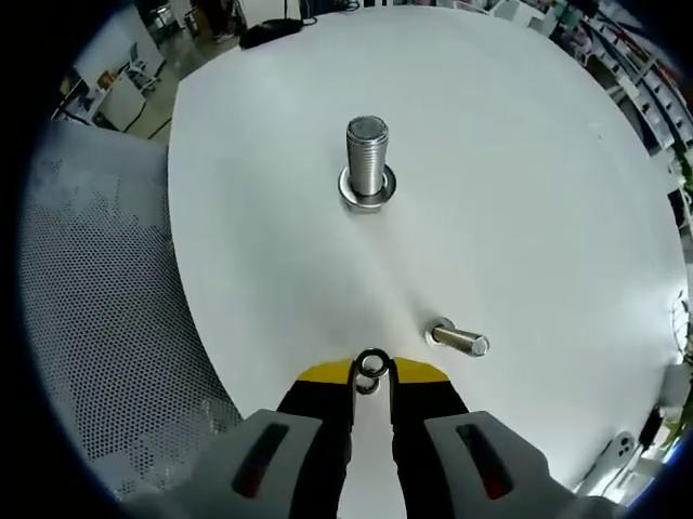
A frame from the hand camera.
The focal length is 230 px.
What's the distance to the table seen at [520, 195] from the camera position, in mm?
159 millimetres
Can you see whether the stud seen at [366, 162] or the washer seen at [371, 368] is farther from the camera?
the washer
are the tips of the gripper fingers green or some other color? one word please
yellow
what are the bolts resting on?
a white tabletop
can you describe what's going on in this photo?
a gripper with black and yellow fingertips is holding a small metal ring over a white tabletop. two silver bolts are on the table, one standing upright and the other lying on its side. parts of a cluttered room show around the edges.
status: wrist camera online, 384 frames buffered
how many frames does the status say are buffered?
the status says 384 frames are buffered.
